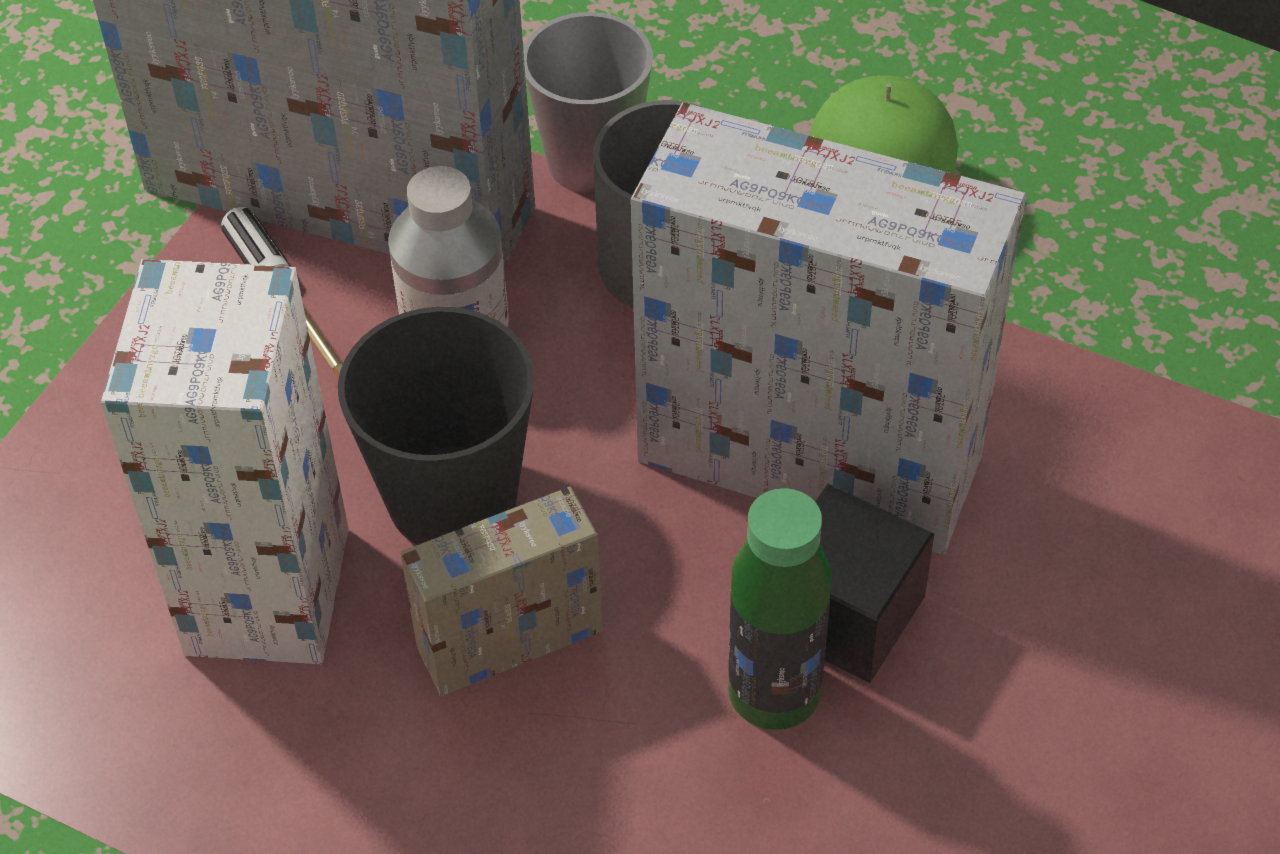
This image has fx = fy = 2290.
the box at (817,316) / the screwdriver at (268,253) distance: 335 millimetres
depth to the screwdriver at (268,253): 1179 millimetres
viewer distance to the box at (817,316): 981 millimetres
